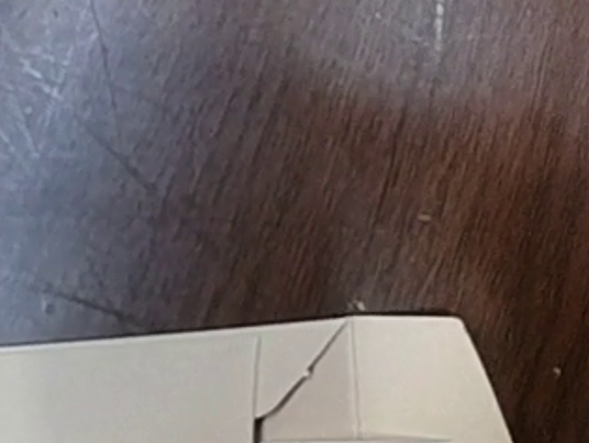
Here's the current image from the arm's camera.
1. how far away is the point at x=459, y=342 from the camera in this shot
Tell me briefly.
The point at x=459, y=342 appears at a camera distance of 103 millimetres.
2. how far away is the point at x=565, y=406 from the camera in this shot
Tell me briefly.
The point at x=565, y=406 appears at a camera distance of 106 millimetres.
3. how far away is the point at x=517, y=371 from the camera in this shot
Tell me briefly.
The point at x=517, y=371 appears at a camera distance of 105 millimetres.
4. how far away is the point at x=546, y=144 from the camera in this shot
Tell me briefly.
The point at x=546, y=144 appears at a camera distance of 110 millimetres.
